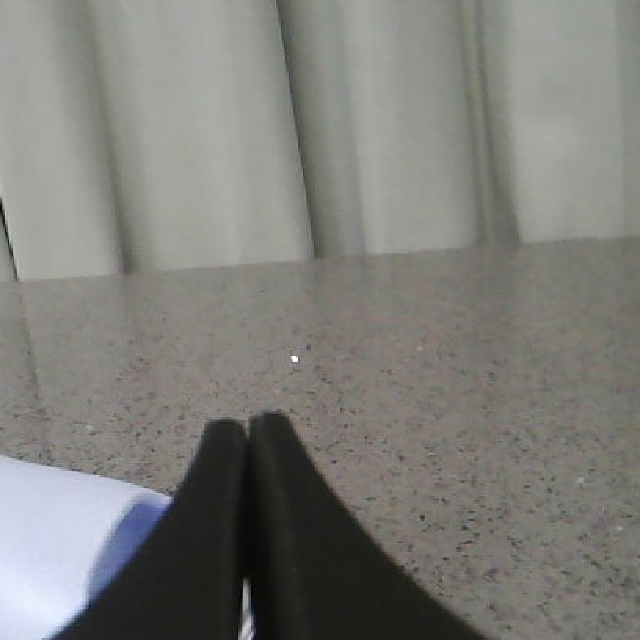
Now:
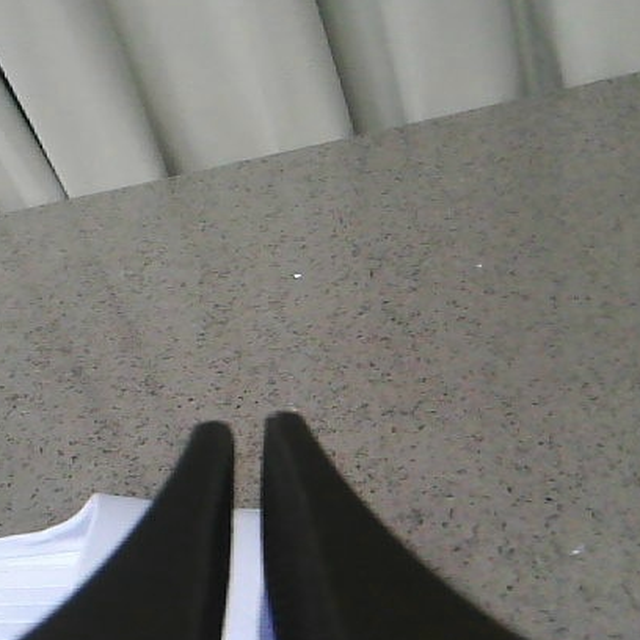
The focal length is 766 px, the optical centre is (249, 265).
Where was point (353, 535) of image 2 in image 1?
on the gripper
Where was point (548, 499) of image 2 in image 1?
[466, 526]
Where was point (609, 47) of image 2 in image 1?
[563, 211]
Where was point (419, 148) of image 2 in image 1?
[375, 270]
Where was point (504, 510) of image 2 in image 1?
[415, 532]
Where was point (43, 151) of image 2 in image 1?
[5, 228]
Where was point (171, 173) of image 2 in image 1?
[127, 270]
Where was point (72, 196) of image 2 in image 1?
[22, 279]
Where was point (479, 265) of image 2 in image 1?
[420, 348]
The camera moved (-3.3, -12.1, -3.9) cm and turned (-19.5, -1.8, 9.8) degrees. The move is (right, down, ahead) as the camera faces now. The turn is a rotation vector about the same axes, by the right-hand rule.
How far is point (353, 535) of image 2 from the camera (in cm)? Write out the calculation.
Same point in image 1: it moves with the camera, so can't triangulate
Depth by eye ≈ 8.2 cm
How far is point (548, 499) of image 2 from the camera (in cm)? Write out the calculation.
Same point in image 1: (466, 526)
Lens distortion: small
Without the rotation = (466, 526) rotated by (19.5, 1.8, -9.8) degrees = (500, 218)
Shift in y = 218 − 499 = -281 px
Pixels from centre = 218 − 265 = -47 px
Depth = (focal length × move down − pixels from centre × move ahead) / shift = (766 × (-12.1) − (-47) × (-3.9)) / (-281) = (-9268.6 − 183.3) / (-281) = -9451.9 / (-281) = 33.6 cm
